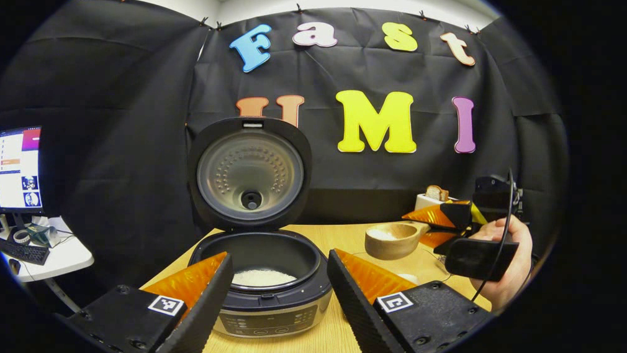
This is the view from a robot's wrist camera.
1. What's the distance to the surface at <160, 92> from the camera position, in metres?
0.618 m
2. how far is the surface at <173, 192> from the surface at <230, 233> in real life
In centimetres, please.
62.8 cm
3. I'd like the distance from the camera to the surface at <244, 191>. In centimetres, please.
33.4 cm
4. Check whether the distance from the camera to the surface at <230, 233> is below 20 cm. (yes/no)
No
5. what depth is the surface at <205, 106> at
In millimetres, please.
767 mm
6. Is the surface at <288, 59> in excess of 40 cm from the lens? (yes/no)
Yes
